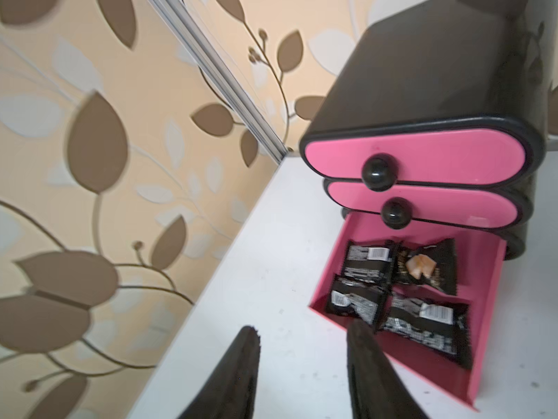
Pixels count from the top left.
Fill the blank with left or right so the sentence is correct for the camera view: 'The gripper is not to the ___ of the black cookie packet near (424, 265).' right
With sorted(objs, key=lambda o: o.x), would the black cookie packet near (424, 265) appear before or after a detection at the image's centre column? after
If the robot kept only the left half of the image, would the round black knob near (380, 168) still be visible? no
